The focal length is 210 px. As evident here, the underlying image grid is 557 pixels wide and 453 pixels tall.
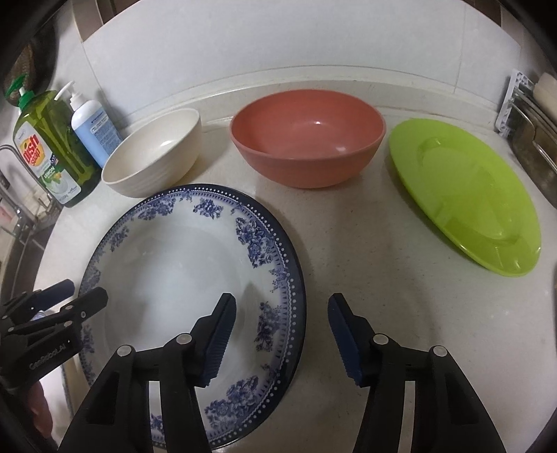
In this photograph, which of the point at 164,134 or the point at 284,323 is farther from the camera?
the point at 164,134

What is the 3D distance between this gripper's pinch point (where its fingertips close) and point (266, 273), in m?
0.019

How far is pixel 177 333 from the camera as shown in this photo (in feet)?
0.411

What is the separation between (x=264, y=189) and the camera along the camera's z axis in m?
0.184

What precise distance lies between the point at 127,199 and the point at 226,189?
151mm

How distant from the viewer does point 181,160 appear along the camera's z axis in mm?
170

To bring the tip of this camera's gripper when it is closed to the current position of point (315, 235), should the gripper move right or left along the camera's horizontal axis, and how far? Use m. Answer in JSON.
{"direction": "right", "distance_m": 0.023}

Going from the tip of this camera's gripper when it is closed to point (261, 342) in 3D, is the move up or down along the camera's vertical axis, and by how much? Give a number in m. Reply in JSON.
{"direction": "down", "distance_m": 0.021}

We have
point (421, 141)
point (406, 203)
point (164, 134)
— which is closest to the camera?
point (406, 203)

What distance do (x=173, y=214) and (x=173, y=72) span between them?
219 millimetres

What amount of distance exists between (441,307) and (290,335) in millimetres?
106

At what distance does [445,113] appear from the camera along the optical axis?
23.3 centimetres

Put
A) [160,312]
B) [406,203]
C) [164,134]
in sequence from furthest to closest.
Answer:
[164,134] > [406,203] > [160,312]

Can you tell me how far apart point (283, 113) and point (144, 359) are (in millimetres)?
220

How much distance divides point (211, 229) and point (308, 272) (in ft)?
0.264

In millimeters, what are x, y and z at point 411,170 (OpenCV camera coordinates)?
(115, -61, 158)

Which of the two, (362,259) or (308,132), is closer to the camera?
(362,259)

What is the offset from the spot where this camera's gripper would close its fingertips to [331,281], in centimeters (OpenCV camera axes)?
(3.2, -1.0, 0.6)

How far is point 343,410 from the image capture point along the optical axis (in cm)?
9.2

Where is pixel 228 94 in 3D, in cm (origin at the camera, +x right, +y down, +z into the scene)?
(-7.1, -19.7, 23.7)

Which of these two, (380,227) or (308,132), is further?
(308,132)

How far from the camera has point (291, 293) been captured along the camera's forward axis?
121mm

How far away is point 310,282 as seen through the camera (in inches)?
5.38

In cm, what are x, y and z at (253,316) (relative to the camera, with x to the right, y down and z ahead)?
(-1.7, 4.6, 12.4)

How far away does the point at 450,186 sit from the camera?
0.160 metres

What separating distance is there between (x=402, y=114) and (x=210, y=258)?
31.2 centimetres

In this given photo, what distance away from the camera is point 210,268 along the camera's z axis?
14.7 cm
